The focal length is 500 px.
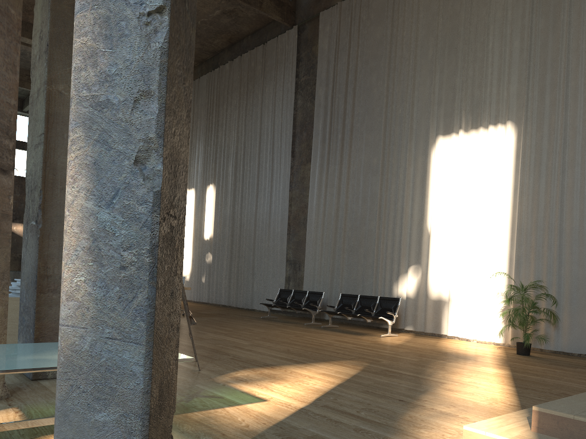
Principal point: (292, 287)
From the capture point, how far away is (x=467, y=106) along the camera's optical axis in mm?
10630

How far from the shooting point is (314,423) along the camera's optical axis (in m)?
3.83

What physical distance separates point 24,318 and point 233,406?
7.95 feet

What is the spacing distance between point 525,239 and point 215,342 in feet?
20.1

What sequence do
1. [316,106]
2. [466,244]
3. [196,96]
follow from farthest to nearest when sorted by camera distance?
[196,96] → [316,106] → [466,244]

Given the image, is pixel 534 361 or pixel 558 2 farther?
pixel 558 2

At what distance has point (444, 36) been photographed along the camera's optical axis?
1104 centimetres

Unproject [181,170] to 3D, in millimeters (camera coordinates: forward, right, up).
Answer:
(1851, -412, 433)

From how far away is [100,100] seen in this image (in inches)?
64.9

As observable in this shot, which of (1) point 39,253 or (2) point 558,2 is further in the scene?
(2) point 558,2

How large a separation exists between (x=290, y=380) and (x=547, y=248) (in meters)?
6.29

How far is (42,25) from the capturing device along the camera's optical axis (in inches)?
191

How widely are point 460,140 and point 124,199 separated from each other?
10.2m

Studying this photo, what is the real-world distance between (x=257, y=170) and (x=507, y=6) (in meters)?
8.43

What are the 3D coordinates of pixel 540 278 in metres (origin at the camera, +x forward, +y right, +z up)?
(9.34, 4.60, 0.16)

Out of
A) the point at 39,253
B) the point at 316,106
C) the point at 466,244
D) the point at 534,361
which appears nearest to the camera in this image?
the point at 39,253

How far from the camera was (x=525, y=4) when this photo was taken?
971 centimetres

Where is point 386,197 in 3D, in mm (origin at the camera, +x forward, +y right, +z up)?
(12163, 2263, 2178)

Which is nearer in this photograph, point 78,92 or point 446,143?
point 78,92

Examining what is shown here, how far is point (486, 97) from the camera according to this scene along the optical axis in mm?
10305

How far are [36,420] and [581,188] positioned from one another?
916 centimetres

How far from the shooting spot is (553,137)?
30.2 ft

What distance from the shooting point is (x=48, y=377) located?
4.82 meters
